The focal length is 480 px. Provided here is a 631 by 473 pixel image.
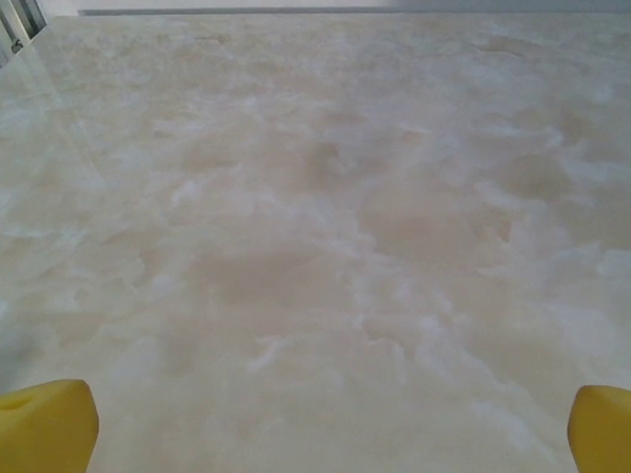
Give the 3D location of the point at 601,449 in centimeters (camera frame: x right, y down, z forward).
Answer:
(5.1, 3.8, 8.3)

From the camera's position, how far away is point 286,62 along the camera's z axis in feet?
1.097

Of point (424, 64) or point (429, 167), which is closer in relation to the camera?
point (429, 167)

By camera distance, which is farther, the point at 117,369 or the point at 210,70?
the point at 210,70

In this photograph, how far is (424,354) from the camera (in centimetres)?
17.8

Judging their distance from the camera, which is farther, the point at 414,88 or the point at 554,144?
the point at 414,88

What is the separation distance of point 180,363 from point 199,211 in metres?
0.083

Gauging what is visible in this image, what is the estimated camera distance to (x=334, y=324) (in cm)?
18.9

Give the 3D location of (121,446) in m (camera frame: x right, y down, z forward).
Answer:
(-0.065, 0.071, 0.162)

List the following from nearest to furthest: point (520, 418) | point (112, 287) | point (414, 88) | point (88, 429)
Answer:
point (88, 429) → point (520, 418) → point (112, 287) → point (414, 88)

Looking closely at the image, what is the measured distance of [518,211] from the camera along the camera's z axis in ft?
0.740

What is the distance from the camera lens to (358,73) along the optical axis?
32.0cm

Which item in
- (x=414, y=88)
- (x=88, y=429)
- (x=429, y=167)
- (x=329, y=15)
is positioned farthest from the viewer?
(x=329, y=15)

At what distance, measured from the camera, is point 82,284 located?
0.210 m

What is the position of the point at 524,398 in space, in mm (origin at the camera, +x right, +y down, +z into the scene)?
(73, 56, 164)

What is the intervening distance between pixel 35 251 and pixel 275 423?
144 mm

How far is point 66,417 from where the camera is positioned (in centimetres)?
8.7

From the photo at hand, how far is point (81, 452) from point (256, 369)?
89 millimetres

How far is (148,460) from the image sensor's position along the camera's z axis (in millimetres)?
158

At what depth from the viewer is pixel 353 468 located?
15.3 cm

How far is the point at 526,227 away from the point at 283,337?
122mm

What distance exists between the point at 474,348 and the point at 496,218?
72mm

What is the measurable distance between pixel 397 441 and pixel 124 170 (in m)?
0.198
